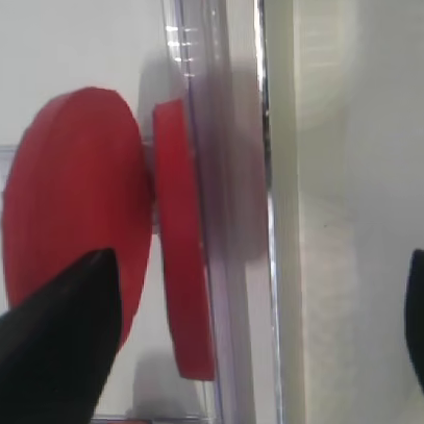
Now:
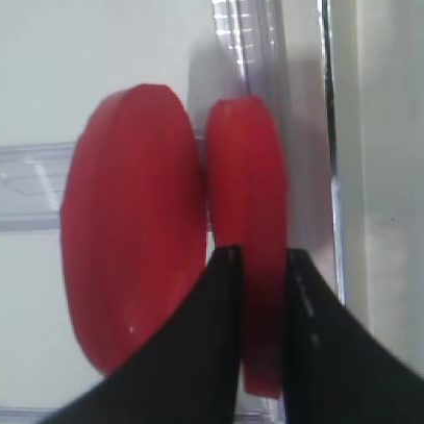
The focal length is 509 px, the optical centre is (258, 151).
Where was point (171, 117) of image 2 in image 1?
[119, 116]
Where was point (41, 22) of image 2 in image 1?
[3, 31]
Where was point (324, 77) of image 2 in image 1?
[260, 89]
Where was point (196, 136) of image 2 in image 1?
[143, 142]
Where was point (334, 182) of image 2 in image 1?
[269, 186]
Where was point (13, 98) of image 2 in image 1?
out of view
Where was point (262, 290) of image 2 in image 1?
moved
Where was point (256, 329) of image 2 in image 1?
moved
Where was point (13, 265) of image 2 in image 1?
out of view
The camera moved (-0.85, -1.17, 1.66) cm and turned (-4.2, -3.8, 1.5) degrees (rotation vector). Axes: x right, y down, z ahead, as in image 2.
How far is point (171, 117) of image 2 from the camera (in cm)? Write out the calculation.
Same point in image 1: (119, 116)
Lens distortion: small
Without the rotation = (119, 116) rotated by (4.2, 3.8, -1.5) degrees = (152, 82)
Disparity in y = 82 - 117 = -35 px
Pixels from centre = 82 - 151 = -69 px
Depth = (focal length · move down - pixels from centre · move ahead) / disparity = (509 · (-1.17) - (-69) · 1.66) / (-35) = (-595.53 - (-114.54)) / (-35) = -480.99 / (-35) = 13.7 cm
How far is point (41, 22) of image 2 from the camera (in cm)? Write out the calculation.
Same point in image 1: (3, 31)
Lens distortion: small
Without the rotation = (3, 31) rotated by (4.2, 3.8, -1.5) degrees = (36, 1)
Disparity in y = 1 - 22 = -21 px
Pixels from centre = 1 - 151 = -150 px
Depth = (focal length · move down - pixels from centre · move ahead) / disparity = (509 · (-1.17) - (-150) · 1.66) / (-21) = (-595.53 - (-249)) / (-21) = -346.53 / (-21) = 16.5 cm
